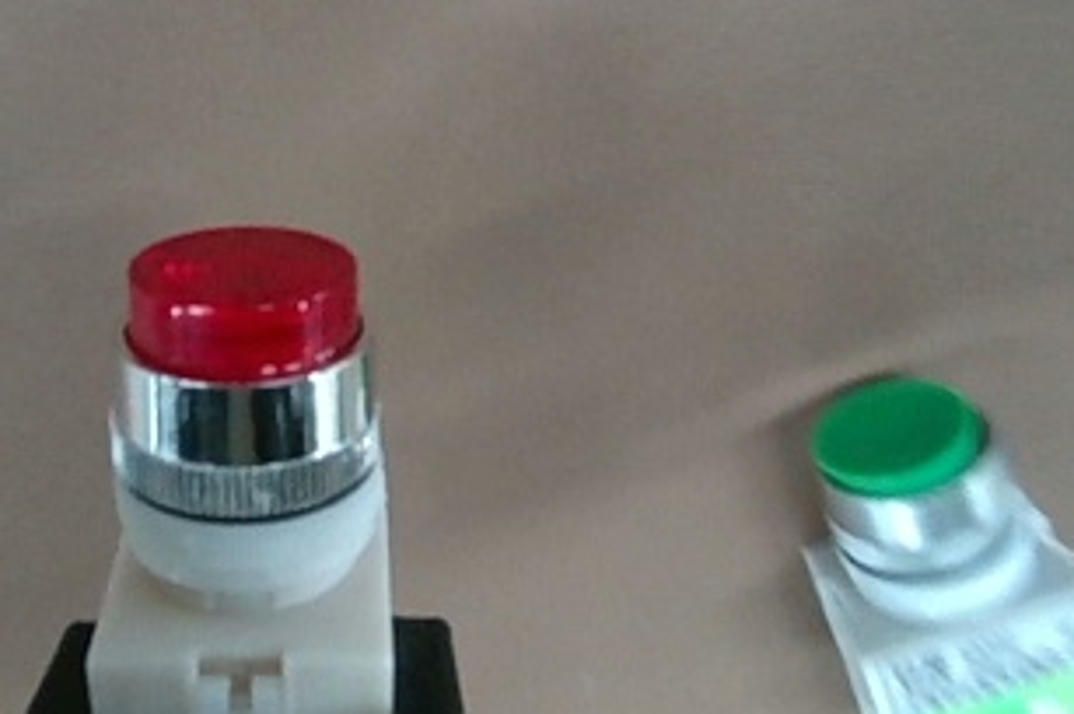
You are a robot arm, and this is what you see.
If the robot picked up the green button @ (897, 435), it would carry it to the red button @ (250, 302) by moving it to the left in the frame.
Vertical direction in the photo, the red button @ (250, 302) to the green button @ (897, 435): down.
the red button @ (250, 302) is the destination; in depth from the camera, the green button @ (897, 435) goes closer
